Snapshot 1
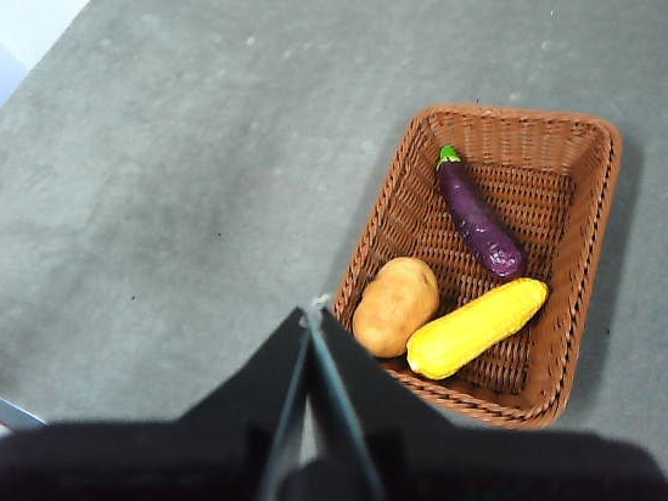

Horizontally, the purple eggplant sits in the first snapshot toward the right.
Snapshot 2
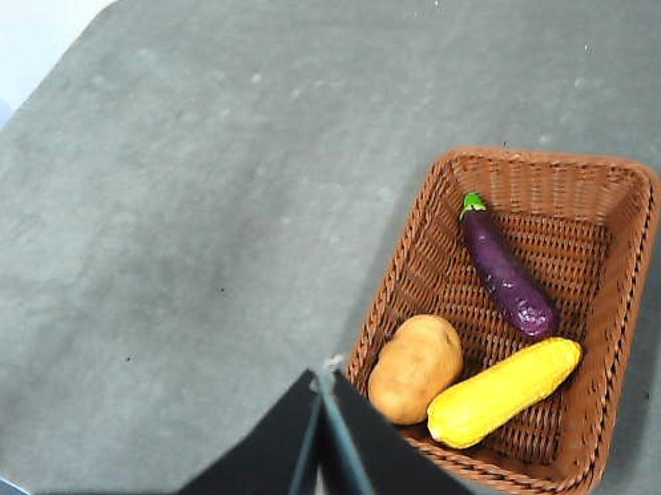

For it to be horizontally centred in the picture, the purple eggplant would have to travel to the left.
